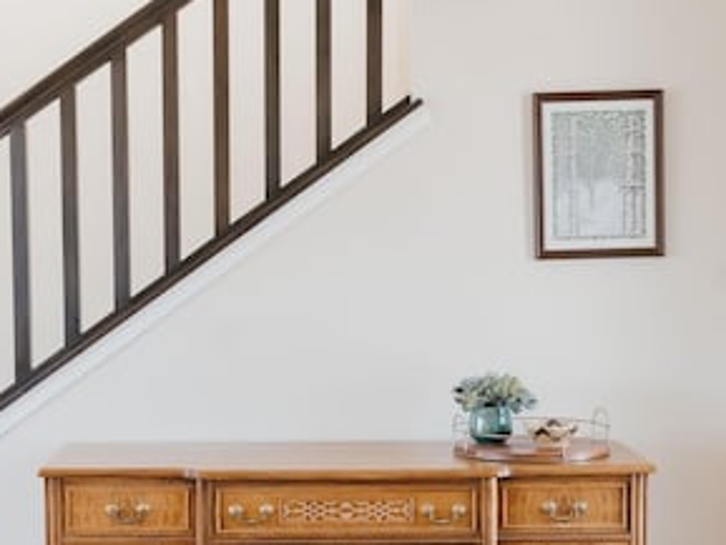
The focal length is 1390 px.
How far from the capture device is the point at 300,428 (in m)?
3.96

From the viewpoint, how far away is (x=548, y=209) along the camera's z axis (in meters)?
3.98

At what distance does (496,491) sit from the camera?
3.47 m

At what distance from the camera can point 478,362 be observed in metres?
3.99

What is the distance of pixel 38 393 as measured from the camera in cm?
390

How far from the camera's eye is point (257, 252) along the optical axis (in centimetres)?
394

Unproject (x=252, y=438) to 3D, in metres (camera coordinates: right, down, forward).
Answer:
(-0.32, 0.47, 3.94)

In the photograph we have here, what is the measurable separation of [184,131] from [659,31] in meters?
1.77

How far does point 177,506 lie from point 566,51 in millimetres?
1689

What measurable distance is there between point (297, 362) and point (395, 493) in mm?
651

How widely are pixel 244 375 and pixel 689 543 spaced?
4.47ft

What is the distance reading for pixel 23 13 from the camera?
4888 millimetres

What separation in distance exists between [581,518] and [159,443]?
1.20 metres

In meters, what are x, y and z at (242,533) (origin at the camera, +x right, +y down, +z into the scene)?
(-0.30, 0.65, 3.44)

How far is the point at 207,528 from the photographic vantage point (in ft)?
11.3

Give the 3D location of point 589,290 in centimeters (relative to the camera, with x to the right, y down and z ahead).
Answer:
(64, 5, 400)

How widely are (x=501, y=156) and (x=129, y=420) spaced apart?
1301 millimetres

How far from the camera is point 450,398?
399 centimetres
